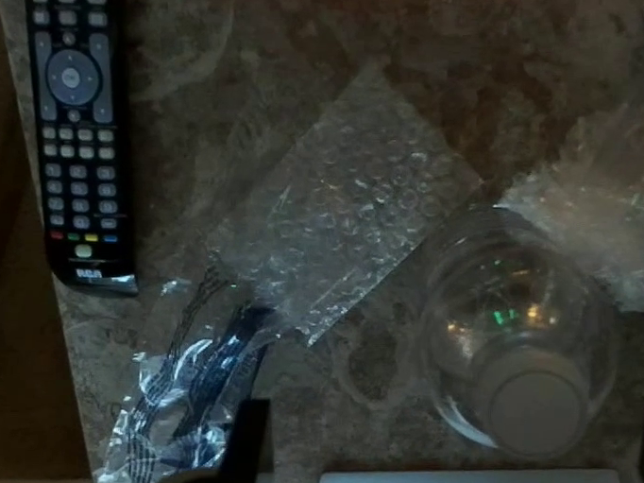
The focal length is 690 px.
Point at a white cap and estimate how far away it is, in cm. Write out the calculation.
Position in the image: (531, 385)
Opposite edges: (472, 399), (587, 405)
Size in the image = sqrt((587 - 472)**2 + (405 - 399)**2) = 115 px
True size ~ 2.9 cm
Distance = focal length * true size / size in the image = 690 * 2.9 / 115 = 17.4 cm
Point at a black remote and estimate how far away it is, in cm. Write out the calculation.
Position in the image: (74, 13)
Opposite edges: (38, 143), (129, 138)
Size in the image = sqrt((129 - 38)**2 + (143 - 138)**2) = 91 px
True size ~ 4.7 cm
Distance = focal length * true size / size in the image = 690 * 4.7 / 91 = 35.6 cm
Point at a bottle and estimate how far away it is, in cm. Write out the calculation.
Position in the image: (518, 319)
Opposite edges: (420, 321), (617, 345)
Size in the image = sqrt((617 - 420)**2 + (345 - 321)**2) = 198 px
True size ~ 6.5 cm
Distance = focal length * true size / size in the image = 690 * 6.5 / 198 = 22.7 cm
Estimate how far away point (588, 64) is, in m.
0.33
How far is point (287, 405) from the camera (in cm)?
41.0
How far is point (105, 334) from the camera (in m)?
0.41
